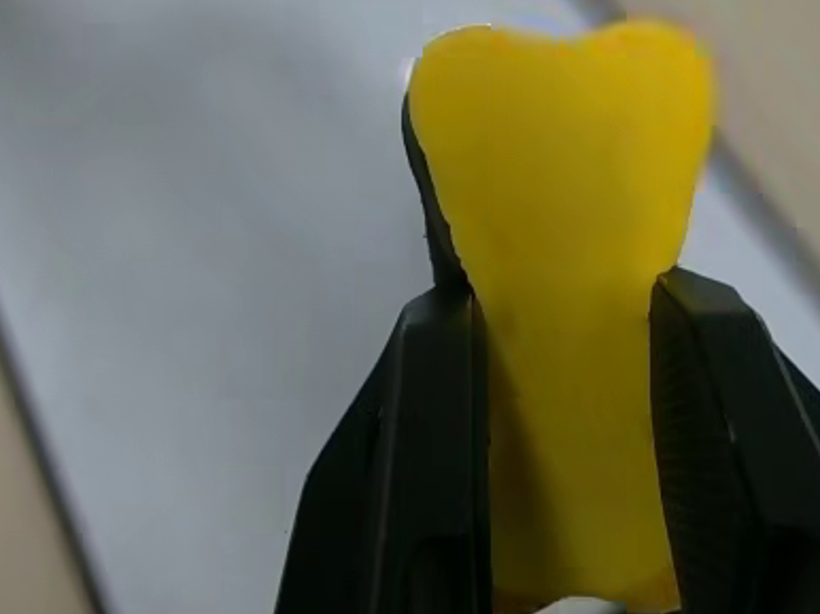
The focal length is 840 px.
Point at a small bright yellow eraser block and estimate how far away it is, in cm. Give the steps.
Position in the image: (564, 147)
Opposite edges: (560, 41), (581, 593)
Size in pixels = sqrt((581 - 560)**2 + (593 - 41)**2) = 552 px
Physical size ~ 6.3 cm
Distance from the camera = focal length * physical size / size in pixels = 840 * 6.3 / 552 = 9.6 cm
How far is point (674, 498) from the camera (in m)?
0.084
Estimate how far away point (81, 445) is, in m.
0.224
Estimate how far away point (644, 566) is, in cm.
9.2
